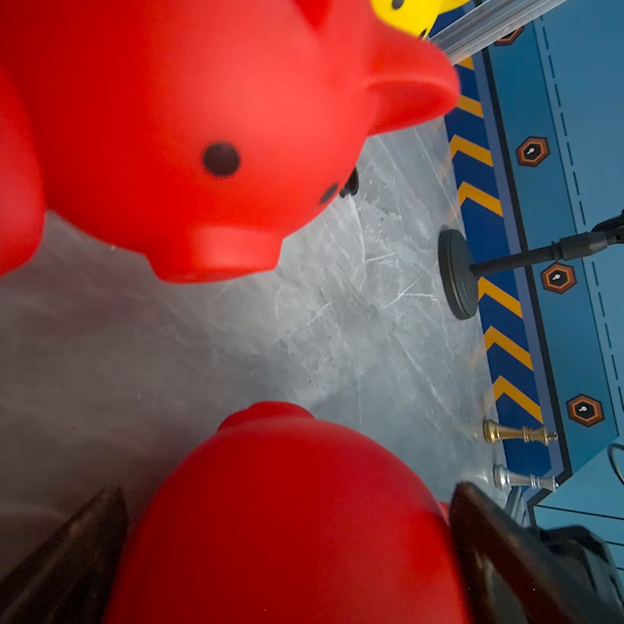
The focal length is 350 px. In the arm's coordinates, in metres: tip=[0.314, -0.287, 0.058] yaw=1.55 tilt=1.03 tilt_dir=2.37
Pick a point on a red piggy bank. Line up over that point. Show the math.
Red piggy bank: pixel (208, 111)
Going straight down, the gripper lands at: (290, 504)
Offset right in the image ≈ -0.047 m
Offset up in the image ≈ 0.076 m
Image right, in the arm's axes = (cos(yaw), sin(yaw)) = (cos(1.55), sin(1.55)) = (0.021, 1.000)
Image up, in the arm's axes = (-sin(yaw), cos(yaw)) = (-1.000, 0.021)
Move = offset right × image right + offset up × image up = -0.047 × (0.021, 1.000) + 0.076 × (-1.000, 0.021) = (-0.077, -0.045) m
Goal = tip + move = (0.314, -0.287) + (-0.077, -0.045) = (0.237, -0.332) m
Distance to move = √((-0.077)² + (-0.045)²) = 0.089 m
Already lined up (within 0.02 m)? 0.089 ≥ 0.02, so no
